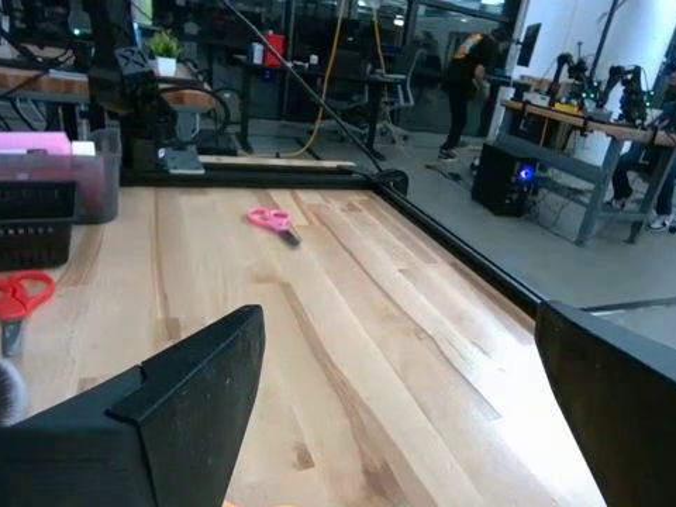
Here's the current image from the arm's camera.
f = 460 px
**Question:** In this image, which is closer: the point at (316, 255) or the point at (51, 355)? Tell me briefly.
**Answer:** The point at (51, 355) is nearer.

**Question:** Does the point at (475, 407) or the point at (583, 134) sit farther from the camera? Tell me briefly.
**Answer:** The point at (583, 134) sits farther back.

**Question:** Who is nearer to the camera, the point at (520, 406) or the point at (93, 61)? Tell me briefly.
**Answer:** It looks like the point at (520, 406) is nearer.

**Question:** From this vantage point, how far off is the point at (37, 378)? (in cm) Tell me briefly.
**Answer:** About 31.7 cm.

**Question:** Distance, the point at (93, 61) to the point at (37, 378)? (in cm) Tell me briefly.
**Answer:** Around 44.8 cm, point to point.

**Question:** Distance from the point at (583, 134) to the point at (316, 255)? (in cm) Tell me briefly.
**Answer:** They're about 297.4 cm apart.

**Question:** Work out how far the point at (520, 406) is from the point at (51, 355). (in cm) Tell me briefly.
**Answer:** That's roughly 34.7 cm.

